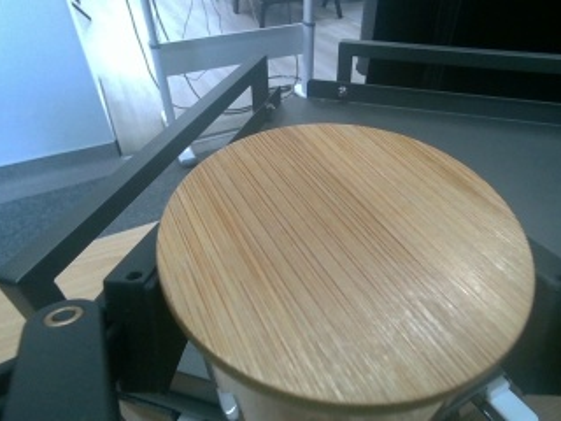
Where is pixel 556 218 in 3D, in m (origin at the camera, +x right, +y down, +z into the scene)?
(0.171, 0.005, 0.227)

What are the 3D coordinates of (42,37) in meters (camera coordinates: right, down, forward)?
(-0.797, -0.581, 1.302)

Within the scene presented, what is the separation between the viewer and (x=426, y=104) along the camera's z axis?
13.53 inches

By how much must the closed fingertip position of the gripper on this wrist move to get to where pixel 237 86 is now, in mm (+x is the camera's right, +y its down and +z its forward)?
(-45, -97, 163)

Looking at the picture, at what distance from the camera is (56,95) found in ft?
4.701

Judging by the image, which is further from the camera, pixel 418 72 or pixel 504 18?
pixel 418 72

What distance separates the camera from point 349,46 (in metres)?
0.339

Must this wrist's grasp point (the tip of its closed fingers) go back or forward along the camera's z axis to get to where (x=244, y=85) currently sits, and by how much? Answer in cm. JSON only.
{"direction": "forward", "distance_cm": 17.3}

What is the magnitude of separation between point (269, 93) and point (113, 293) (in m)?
0.289

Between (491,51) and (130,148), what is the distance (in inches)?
63.36

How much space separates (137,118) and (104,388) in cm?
202.0

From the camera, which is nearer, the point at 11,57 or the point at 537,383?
the point at 537,383

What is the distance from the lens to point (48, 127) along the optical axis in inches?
58.45

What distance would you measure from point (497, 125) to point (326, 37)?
277.4 centimetres

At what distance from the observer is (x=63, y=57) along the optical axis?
1366mm

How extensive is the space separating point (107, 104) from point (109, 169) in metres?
0.618

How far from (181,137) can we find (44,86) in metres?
1.472

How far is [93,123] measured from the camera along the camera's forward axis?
61.44 inches

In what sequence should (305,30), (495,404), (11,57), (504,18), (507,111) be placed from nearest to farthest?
(495,404) < (507,111) < (504,18) < (11,57) < (305,30)

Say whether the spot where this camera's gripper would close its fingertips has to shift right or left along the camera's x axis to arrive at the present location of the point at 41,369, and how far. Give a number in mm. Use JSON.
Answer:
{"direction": "left", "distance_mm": 50}

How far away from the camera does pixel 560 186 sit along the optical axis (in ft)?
0.820

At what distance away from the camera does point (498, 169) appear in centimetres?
27.0

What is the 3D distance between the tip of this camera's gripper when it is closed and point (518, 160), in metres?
0.237

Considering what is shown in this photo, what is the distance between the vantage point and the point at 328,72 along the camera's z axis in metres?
2.331

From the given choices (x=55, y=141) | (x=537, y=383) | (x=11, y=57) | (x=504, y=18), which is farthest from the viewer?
(x=55, y=141)

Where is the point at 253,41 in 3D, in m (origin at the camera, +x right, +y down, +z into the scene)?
(-0.125, -0.787, 1.771)

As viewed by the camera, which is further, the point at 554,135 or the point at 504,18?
the point at 504,18
